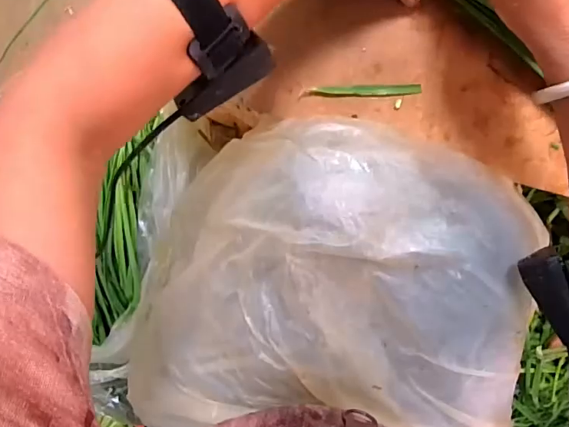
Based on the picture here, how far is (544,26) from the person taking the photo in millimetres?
214

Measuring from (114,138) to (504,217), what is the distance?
0.266 m

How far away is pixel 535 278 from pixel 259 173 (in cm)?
20.5

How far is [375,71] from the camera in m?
0.362

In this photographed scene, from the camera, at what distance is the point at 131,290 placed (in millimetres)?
582

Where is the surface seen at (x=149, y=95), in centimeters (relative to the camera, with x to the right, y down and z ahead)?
(-7.0, -5.5, 22.6)

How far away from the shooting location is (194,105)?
0.290 meters

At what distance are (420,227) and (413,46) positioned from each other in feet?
0.500

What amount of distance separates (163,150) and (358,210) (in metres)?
0.321

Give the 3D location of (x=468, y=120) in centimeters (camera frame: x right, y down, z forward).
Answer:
(14.8, -7.4, 35.6)

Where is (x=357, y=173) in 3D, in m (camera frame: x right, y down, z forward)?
(0.049, -0.027, 0.313)

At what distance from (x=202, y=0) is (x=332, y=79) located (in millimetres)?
166

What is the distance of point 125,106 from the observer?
0.712ft

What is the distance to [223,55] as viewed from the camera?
0.247 meters

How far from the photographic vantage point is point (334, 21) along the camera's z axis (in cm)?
35.7

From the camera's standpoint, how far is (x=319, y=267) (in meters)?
0.316

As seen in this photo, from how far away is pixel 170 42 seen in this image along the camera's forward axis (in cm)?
21.9
